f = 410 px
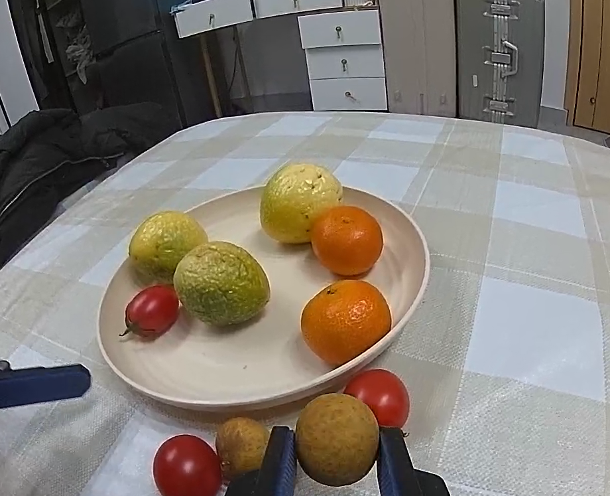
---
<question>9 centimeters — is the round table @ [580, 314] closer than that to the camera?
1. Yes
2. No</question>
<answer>2</answer>
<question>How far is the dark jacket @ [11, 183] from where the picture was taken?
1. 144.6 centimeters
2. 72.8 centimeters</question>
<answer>2</answer>
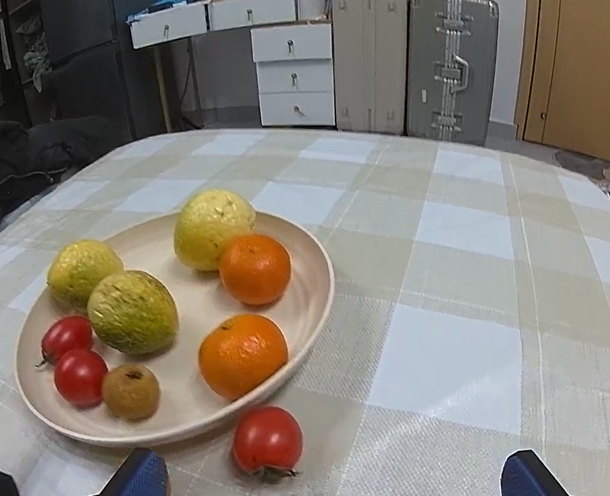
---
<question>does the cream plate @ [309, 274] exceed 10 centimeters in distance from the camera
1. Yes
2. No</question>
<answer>1</answer>
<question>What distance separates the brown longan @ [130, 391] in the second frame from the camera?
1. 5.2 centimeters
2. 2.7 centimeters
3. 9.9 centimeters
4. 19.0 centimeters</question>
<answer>4</answer>
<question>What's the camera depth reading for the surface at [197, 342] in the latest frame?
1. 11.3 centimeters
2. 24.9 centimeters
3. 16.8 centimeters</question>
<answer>2</answer>
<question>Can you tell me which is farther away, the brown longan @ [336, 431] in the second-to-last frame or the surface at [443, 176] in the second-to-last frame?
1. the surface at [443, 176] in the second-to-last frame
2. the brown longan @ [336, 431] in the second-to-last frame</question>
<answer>1</answer>
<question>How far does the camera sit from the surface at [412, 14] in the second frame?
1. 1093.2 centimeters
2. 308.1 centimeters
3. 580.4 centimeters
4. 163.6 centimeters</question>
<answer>4</answer>
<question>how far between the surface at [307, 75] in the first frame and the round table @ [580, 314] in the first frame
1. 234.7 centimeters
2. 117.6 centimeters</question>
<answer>1</answer>
